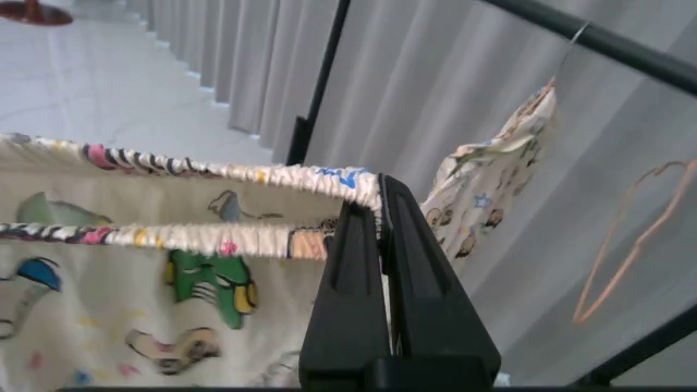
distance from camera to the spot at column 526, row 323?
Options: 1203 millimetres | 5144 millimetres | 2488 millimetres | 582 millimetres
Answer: 1203 millimetres
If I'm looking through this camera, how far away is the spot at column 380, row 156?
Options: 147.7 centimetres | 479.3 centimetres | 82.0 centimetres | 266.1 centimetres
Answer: 147.7 centimetres
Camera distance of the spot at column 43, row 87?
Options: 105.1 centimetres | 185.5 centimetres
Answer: 185.5 centimetres
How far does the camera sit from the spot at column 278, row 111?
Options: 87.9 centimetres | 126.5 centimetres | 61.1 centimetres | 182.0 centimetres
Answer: 182.0 centimetres
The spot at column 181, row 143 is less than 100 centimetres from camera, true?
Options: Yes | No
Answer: No
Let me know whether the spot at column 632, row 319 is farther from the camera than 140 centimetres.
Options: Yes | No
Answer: No
